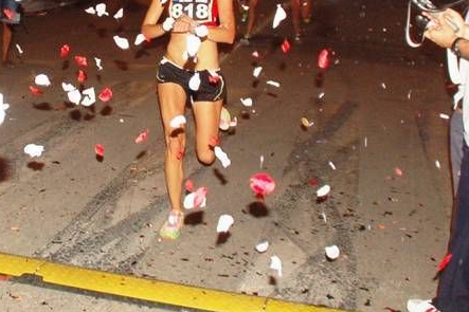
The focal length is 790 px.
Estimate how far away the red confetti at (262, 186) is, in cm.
619.1
